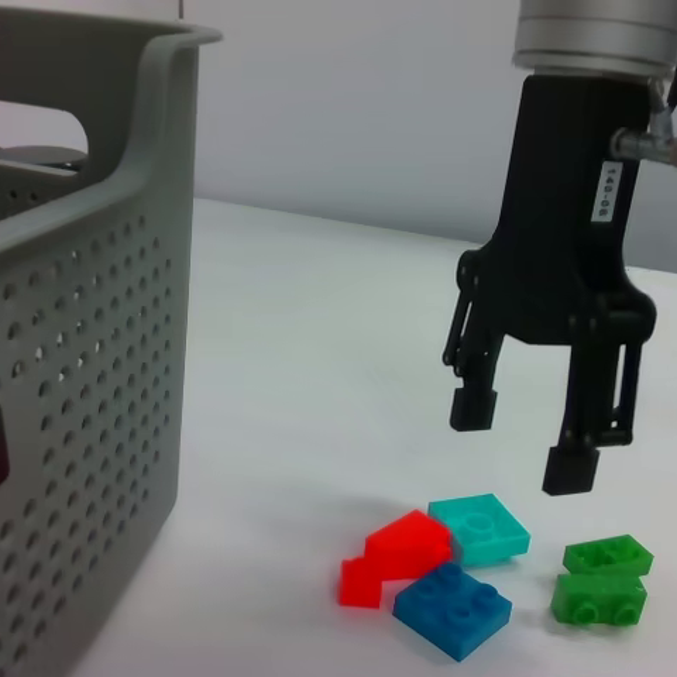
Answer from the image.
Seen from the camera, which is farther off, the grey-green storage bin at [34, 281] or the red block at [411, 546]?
The red block, it's more distant.

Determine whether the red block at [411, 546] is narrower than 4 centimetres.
yes

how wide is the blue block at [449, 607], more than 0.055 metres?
no

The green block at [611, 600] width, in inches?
About 0.7 inches, judging by the image.

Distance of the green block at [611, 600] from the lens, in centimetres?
Roughly 31.9 centimetres from the viewpoint.

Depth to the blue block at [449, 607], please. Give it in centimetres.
Close to 30.9 centimetres.

